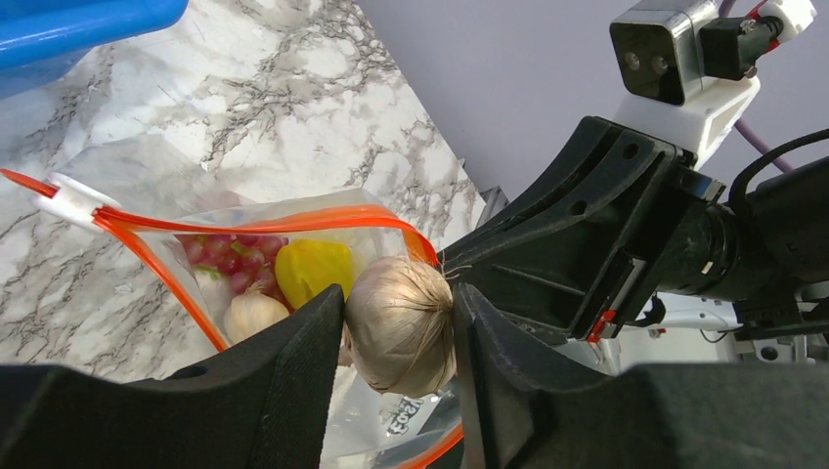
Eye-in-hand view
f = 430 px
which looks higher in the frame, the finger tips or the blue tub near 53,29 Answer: the blue tub near 53,29
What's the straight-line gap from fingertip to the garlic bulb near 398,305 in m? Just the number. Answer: 0.011
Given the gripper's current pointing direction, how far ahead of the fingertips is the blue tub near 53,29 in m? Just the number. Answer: 0.115
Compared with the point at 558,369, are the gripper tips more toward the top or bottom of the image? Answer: top
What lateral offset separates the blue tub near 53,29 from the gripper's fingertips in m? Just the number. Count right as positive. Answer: -0.157
